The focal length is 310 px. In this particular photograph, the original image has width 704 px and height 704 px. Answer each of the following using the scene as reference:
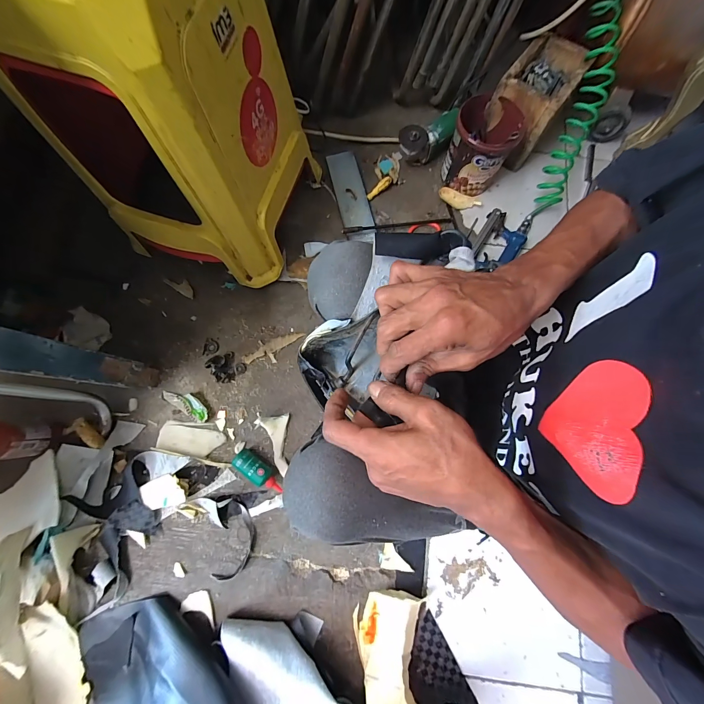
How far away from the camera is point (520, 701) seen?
55.6 centimetres

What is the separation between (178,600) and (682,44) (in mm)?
1509

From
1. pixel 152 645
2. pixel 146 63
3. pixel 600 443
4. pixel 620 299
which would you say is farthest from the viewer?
pixel 152 645

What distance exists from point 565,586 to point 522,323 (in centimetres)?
20.2

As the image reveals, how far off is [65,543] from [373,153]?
1079 millimetres

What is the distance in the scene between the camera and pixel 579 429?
0.774 ft

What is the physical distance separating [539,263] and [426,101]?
0.830 m

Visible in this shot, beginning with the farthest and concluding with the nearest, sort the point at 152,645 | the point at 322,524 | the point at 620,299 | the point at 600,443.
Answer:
the point at 152,645
the point at 322,524
the point at 620,299
the point at 600,443

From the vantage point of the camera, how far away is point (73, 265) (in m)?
0.715

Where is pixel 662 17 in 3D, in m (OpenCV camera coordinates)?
(0.624, -0.672, 0.632)

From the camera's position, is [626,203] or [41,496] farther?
[41,496]

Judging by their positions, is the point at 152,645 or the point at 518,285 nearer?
the point at 518,285

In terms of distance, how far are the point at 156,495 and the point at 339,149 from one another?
2.953 feet

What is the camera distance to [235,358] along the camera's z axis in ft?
2.279

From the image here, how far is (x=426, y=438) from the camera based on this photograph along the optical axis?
0.229 m

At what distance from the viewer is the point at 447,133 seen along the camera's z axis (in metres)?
0.784

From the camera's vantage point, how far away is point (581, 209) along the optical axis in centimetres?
30.4

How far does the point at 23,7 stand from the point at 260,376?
1.833 ft

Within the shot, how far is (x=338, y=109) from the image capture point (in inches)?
32.35

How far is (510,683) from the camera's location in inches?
22.04

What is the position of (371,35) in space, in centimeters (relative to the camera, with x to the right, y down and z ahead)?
(4.4, -70.1, 69.7)

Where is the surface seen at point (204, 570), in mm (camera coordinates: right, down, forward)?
(-286, 423, 609)

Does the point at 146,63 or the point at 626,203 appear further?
the point at 146,63
